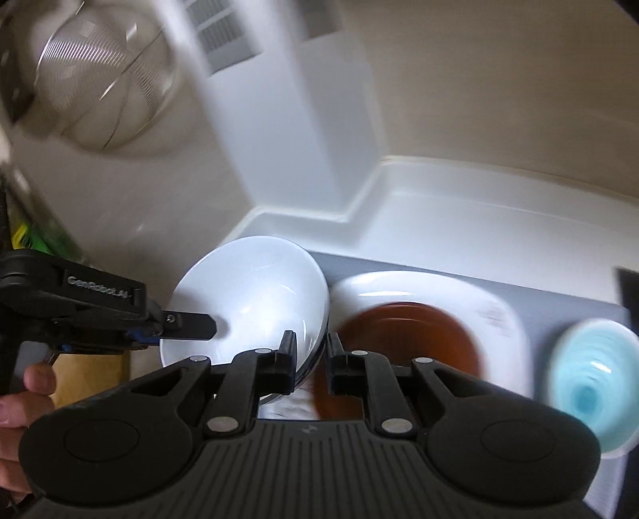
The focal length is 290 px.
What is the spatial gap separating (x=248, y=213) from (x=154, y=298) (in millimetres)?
181

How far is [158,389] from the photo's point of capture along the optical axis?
0.235 ft

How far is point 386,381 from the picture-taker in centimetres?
7.7

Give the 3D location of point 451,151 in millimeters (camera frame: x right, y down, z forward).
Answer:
(194, -162, 359)

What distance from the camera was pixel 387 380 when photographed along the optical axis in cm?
7.7

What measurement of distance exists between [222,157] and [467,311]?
1.121 feet

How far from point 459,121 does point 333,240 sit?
233mm

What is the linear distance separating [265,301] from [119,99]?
0.232 metres

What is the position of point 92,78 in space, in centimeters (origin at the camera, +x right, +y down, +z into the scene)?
(-19.4, -17.0, 17.1)

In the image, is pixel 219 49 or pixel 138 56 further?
pixel 219 49

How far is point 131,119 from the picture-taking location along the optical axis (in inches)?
9.03

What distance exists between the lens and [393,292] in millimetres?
298

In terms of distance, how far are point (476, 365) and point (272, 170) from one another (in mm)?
311

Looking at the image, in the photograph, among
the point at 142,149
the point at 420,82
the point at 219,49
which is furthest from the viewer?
the point at 420,82

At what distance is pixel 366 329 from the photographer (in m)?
0.276

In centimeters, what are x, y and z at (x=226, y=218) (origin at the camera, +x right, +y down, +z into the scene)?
(-11.5, -6.9, 39.6)

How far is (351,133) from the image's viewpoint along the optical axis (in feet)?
1.101

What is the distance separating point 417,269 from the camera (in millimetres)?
328

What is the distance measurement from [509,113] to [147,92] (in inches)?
15.90

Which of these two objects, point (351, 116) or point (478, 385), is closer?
point (478, 385)

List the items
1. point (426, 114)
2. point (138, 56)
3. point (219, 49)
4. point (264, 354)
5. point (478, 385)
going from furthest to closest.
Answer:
1. point (426, 114)
2. point (219, 49)
3. point (138, 56)
4. point (264, 354)
5. point (478, 385)

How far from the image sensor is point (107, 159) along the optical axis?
0.787ft

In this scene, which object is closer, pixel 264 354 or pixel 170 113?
pixel 264 354
